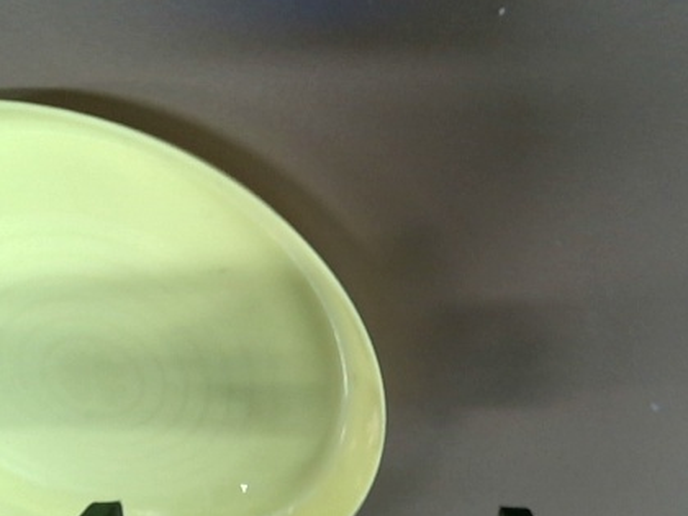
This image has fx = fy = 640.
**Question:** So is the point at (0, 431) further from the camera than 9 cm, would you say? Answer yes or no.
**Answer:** Yes

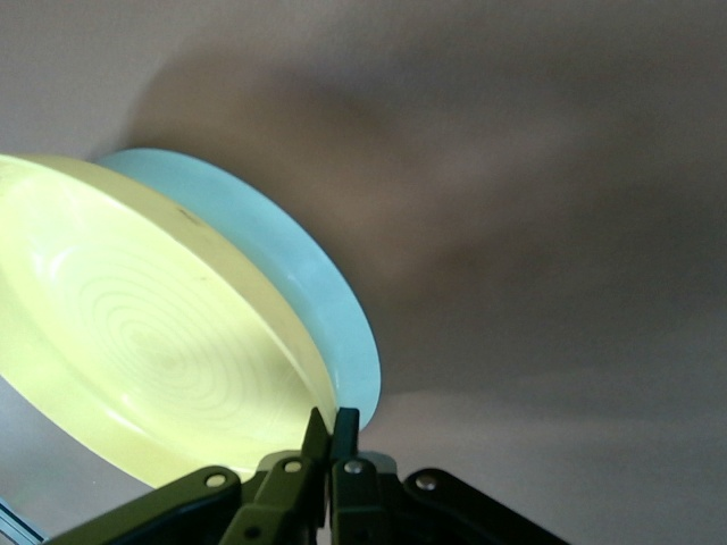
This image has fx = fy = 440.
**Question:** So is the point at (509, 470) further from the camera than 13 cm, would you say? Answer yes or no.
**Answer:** Yes

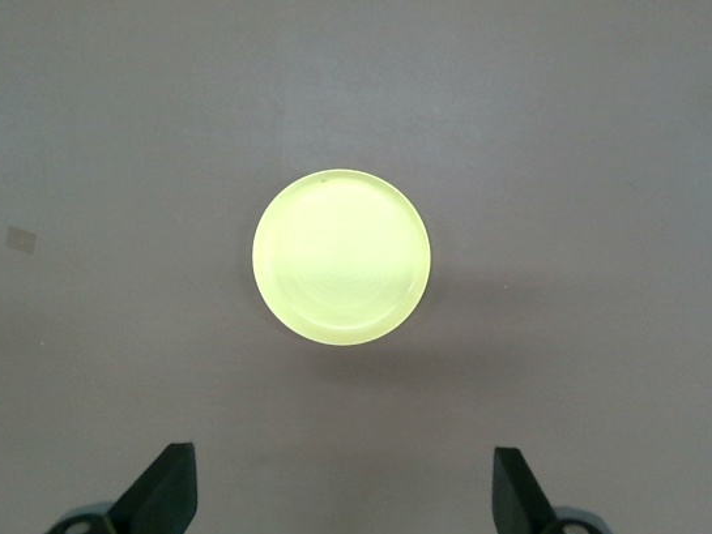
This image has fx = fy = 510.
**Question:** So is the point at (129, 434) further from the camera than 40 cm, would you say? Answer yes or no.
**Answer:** Yes

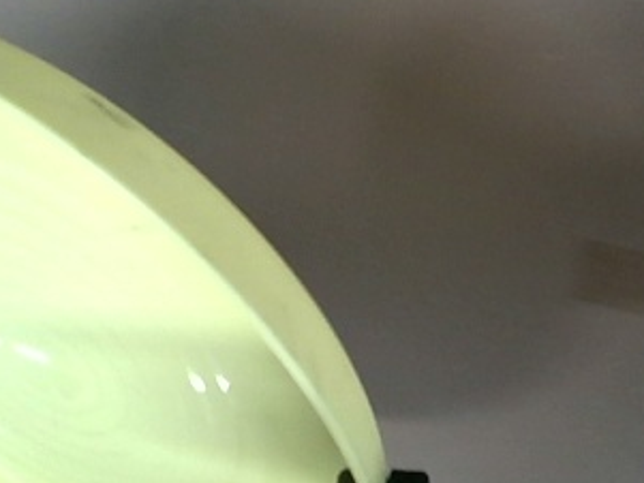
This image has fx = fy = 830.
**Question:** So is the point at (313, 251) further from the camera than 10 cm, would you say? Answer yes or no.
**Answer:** Yes

